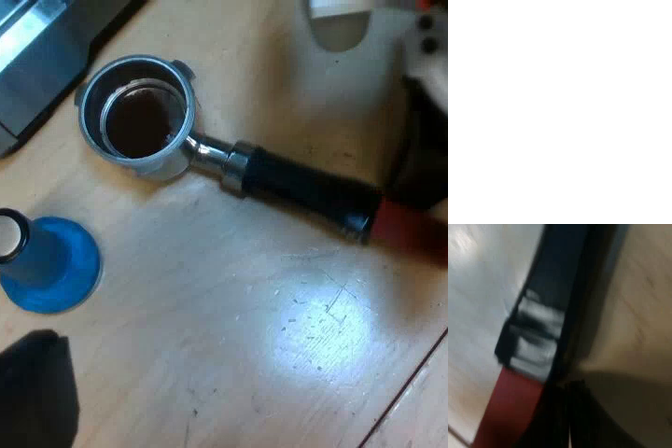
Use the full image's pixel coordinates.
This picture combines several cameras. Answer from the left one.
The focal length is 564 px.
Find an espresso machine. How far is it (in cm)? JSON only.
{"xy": [18, 66], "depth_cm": 28.1}
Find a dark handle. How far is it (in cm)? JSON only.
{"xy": [307, 187], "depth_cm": 29.3}
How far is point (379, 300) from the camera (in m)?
0.303
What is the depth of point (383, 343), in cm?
29.8
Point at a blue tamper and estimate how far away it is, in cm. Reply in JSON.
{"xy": [41, 261], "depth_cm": 25.6}
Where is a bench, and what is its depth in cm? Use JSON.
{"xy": [260, 317], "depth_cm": 30.0}
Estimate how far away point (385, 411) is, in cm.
28.9
